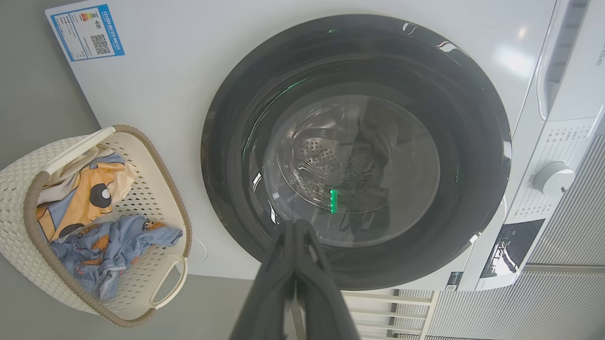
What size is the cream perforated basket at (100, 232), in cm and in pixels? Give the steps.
True span ≈ 29.8 cm
Edges: (39, 149), (157, 308)
Span in pixels = √((157 - 39)² + (308 - 149)²) = 198 px
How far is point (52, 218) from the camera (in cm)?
36.8
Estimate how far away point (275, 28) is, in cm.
35.4
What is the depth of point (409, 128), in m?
0.425
